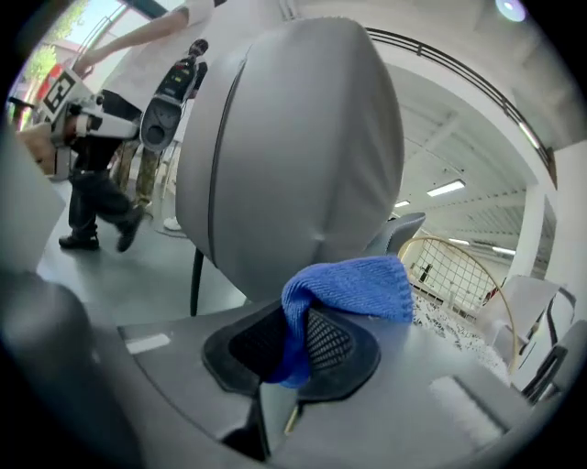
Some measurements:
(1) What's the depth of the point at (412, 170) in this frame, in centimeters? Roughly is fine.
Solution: It's roughly 262 cm from the lens.
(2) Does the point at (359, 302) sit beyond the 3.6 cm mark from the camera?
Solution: yes
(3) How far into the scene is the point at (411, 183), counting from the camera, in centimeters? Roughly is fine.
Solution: The camera is 313 cm from the point at (411, 183).
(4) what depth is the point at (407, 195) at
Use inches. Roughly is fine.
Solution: 152 in.
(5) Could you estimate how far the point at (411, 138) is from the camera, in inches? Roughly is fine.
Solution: About 70 in.
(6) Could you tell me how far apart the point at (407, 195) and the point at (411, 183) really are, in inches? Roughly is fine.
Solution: Best guess: 36 in.
